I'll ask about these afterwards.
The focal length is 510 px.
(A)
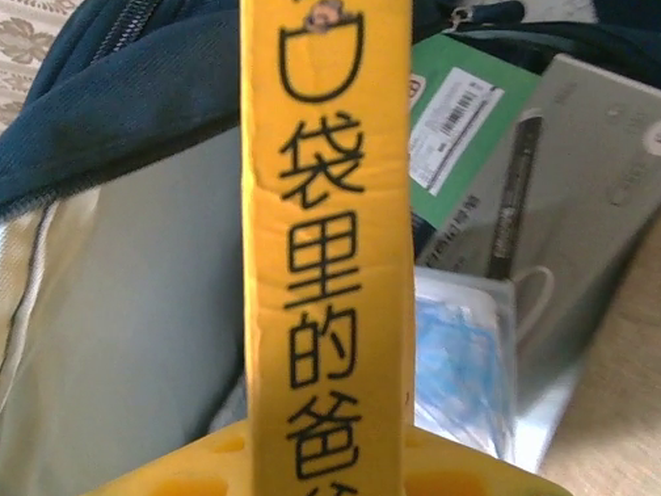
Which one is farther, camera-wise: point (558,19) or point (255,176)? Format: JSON {"result": "point (558,19)"}
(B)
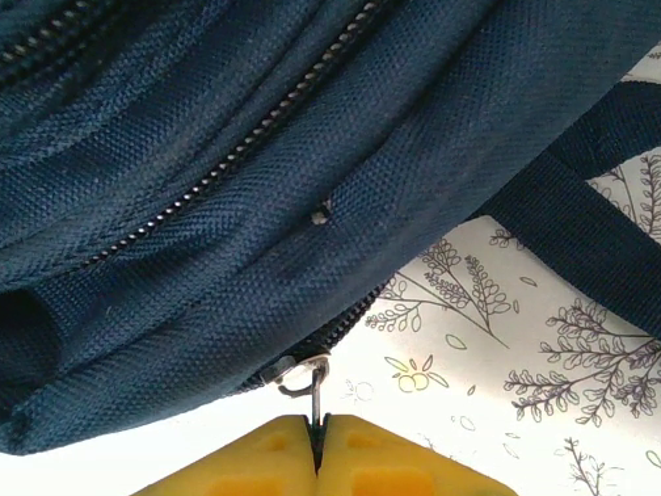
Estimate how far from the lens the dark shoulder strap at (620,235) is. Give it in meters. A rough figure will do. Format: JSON {"result_m": 0.14}
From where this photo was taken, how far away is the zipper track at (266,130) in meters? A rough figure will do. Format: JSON {"result_m": 0.08}
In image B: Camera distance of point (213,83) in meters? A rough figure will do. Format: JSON {"result_m": 0.07}
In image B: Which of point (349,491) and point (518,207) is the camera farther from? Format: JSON {"result": "point (518,207)"}
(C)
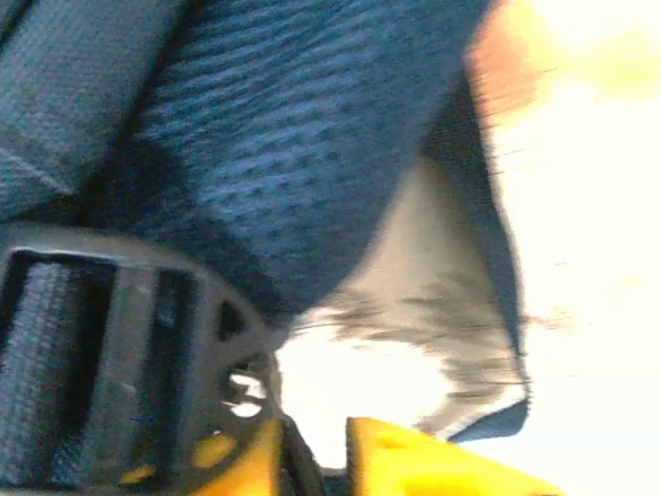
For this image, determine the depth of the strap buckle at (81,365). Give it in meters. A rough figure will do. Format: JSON {"result_m": 0.07}
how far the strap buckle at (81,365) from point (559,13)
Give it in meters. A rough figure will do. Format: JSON {"result_m": 0.16}
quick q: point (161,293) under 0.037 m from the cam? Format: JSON {"result": false}
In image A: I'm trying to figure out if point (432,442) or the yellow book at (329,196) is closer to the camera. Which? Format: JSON {"result": "yellow book at (329,196)"}
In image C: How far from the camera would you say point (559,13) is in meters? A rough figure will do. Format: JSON {"result_m": 0.15}
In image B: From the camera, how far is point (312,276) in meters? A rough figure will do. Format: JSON {"result_m": 0.08}
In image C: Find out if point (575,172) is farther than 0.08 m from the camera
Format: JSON {"result": true}
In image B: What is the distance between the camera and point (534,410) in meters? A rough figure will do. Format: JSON {"result_m": 0.15}
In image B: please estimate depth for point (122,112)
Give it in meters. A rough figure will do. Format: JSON {"result_m": 0.07}
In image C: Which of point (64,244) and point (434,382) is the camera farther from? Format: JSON {"result": "point (434,382)"}
